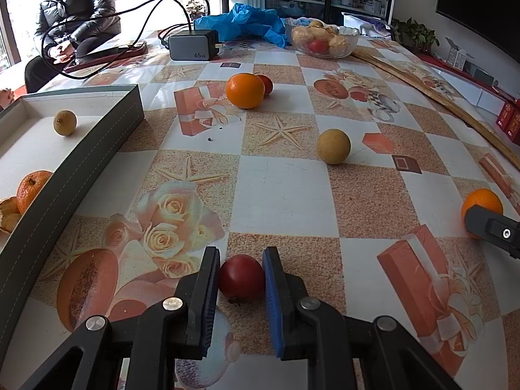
Q1. Suppose a leash fixed at the camera lets a toy go as far as the brown round fruit seen at 64,118 at most. Could the toy get to the red fruit seen at 242,274?
A1. Yes

Q2. Does the right side of the frame lie nearer to the brown round fruit seen at 64,118 than the left side does?
A2. No

Q3. If they were exactly equal in size, which would fill more of the frame: the red fruit seen at 242,274 or the orange seen at 244,91?
A3. The red fruit

Q4. If the brown round fruit seen at 64,118 got shoved away from the red fruit seen at 242,274, would it move to the right from the camera's view?
A4. No

